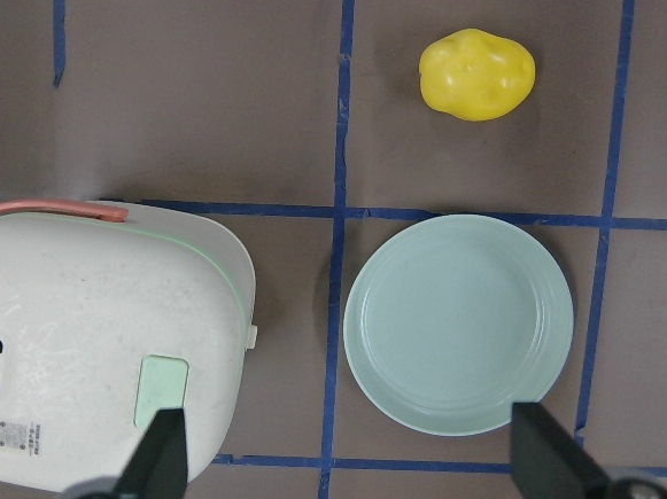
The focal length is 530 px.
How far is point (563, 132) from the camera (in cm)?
46.3
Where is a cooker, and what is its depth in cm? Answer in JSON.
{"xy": [85, 351], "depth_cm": 29.4}
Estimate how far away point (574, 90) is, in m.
0.458
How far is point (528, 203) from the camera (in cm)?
47.1
